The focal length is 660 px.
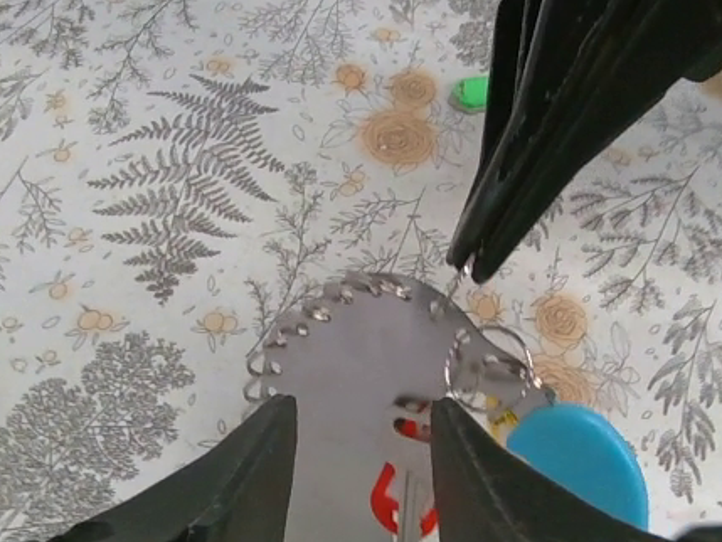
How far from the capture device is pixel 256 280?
330 millimetres

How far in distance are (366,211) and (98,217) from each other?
5.51 inches

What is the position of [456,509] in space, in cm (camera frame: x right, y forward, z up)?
(1.6, 10.8, -4.1)

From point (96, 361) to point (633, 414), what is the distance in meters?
0.251

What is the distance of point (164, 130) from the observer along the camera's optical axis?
38.1 centimetres

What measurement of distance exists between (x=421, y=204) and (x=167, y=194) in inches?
5.37

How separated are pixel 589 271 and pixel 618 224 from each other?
37 millimetres

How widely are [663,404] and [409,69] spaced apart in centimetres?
24.6

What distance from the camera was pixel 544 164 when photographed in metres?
0.144

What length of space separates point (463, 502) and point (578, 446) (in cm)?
5.8

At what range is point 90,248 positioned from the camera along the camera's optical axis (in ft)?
1.104

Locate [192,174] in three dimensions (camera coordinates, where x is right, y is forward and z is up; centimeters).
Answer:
(-9.2, 36.5, 5.2)

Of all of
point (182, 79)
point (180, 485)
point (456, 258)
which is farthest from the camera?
point (182, 79)

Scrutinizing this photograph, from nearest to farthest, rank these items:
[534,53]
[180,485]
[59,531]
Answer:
1. [180,485]
2. [534,53]
3. [59,531]

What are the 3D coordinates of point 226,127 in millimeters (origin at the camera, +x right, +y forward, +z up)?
(-77, 384, 81)

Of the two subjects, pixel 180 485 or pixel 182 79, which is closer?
pixel 180 485

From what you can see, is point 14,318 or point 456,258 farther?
point 14,318

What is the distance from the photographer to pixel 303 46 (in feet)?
1.385

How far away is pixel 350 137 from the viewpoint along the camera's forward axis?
383 millimetres

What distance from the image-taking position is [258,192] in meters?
0.359

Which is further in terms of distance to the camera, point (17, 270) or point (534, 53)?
point (17, 270)

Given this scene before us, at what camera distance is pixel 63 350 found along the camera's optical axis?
306 mm

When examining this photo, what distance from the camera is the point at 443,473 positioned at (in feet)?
0.427
